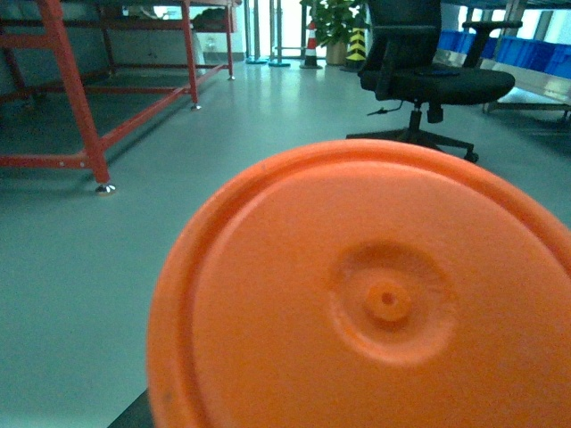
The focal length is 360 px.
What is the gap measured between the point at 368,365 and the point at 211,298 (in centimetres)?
3.4

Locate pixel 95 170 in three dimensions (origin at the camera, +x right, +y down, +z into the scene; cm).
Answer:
(-77.4, -19.9, 140.2)

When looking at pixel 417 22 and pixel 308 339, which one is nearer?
pixel 308 339

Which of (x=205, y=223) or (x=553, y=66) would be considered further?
(x=553, y=66)

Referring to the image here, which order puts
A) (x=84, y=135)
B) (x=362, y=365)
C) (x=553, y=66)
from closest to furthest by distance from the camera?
(x=362, y=365)
(x=84, y=135)
(x=553, y=66)

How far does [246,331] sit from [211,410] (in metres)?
0.015

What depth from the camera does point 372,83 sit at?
1.530m

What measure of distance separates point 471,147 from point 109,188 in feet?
5.585

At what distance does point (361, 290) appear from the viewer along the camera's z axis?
0.242 feet

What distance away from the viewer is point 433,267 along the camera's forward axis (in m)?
0.076

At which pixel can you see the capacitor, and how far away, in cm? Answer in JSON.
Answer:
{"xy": [375, 295], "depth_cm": 7.3}

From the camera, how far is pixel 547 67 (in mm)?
1907

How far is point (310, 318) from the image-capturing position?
72mm

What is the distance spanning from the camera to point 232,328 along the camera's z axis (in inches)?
2.84

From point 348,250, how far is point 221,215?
30 mm

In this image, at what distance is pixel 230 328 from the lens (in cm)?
7.2

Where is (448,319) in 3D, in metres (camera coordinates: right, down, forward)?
(0.032, 0.020, 0.072)

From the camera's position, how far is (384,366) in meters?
0.069
